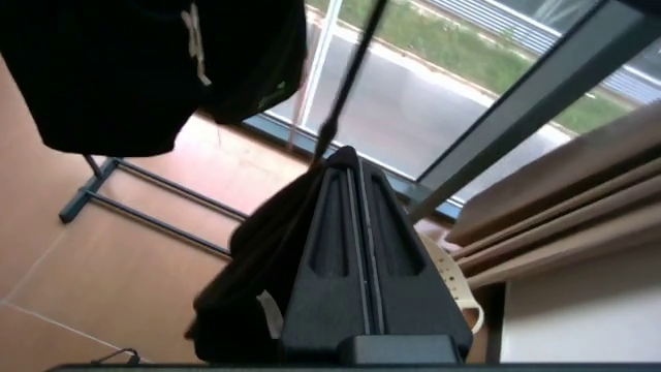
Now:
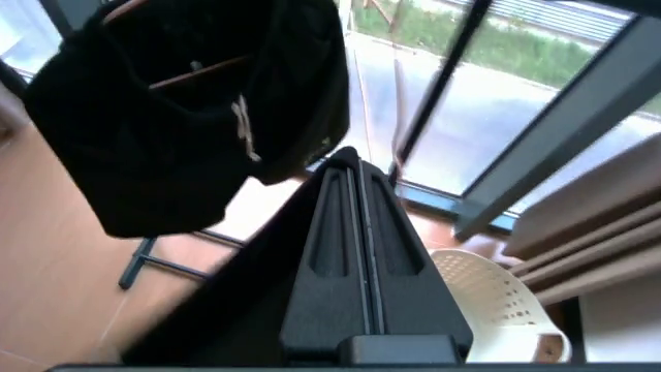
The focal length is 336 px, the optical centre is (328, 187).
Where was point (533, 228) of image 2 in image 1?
[474, 216]
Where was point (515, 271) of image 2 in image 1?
[454, 256]
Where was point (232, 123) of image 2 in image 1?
[185, 36]
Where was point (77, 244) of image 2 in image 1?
[19, 171]
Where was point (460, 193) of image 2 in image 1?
[415, 178]
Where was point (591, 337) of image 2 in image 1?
[510, 320]
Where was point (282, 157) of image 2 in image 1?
[235, 93]
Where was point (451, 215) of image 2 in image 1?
[404, 198]
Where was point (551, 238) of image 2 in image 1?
[487, 225]
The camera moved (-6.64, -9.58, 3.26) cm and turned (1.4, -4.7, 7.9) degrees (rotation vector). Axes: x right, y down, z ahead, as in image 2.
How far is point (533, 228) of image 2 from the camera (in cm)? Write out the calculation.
Same point in image 1: (474, 216)
Lens distortion: small
With the camera's turn undone = (474, 216) rotated by (-1.4, 4.7, -7.9) degrees = (512, 202)
Shift in y = 202 − 228 = -26 px
Pixels from centre = 202 − 187 = 15 px
Depth = (focal length × move down − pixels from centre × move ahead) / shift = (336 × (-9.58) − 15 × 3.26) / (-26) = (-3218.88 − 48.9) / (-26) = -3267.78 / (-26) = 125.7 cm
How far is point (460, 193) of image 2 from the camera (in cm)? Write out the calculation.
Same point in image 1: (415, 178)
Lens distortion: small
With the camera's turn undone = (415, 178) rotated by (-1.4, 4.7, -7.9) degrees = (443, 172)
Shift in y = 172 − 193 = -21 px
Pixels from centre = 172 − 187 = -15 px
Depth = (focal length × move down − pixels from centre × move ahead) / shift = (336 × (-9.58) − (-15) × 3.26) / (-21) = (-3218.88 − (-48.9)) / (-21) = -3169.98 / (-21) = 151.0 cm
